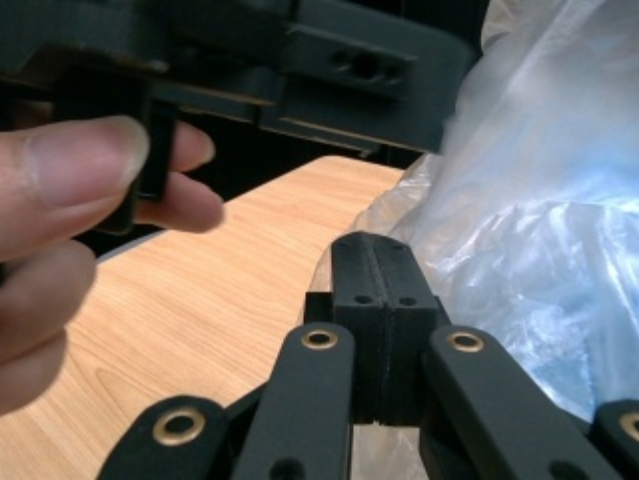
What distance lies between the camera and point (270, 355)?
1.045 ft

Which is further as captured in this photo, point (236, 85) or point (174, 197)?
point (174, 197)

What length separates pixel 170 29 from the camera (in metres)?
0.053

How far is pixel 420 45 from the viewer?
0.070 meters

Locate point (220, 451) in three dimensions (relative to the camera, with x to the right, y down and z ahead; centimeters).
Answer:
(-1.5, 3.2, 6.6)

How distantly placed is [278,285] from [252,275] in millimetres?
32

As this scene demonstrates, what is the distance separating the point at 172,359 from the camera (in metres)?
0.321

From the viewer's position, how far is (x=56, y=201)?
0.219 ft

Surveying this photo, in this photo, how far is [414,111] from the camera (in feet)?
0.237

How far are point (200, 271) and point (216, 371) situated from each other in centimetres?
13.2

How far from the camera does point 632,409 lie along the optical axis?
6.9cm

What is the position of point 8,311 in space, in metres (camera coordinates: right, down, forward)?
(-0.060, 0.014, 0.084)

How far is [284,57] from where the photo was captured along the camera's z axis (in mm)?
64

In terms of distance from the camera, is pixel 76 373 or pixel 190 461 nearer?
pixel 190 461

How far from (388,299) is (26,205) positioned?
71 mm

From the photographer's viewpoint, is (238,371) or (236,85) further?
(238,371)

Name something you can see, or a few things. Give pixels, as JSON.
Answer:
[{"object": "bag", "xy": [584, 219]}]

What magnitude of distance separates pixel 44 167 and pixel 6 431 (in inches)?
11.55
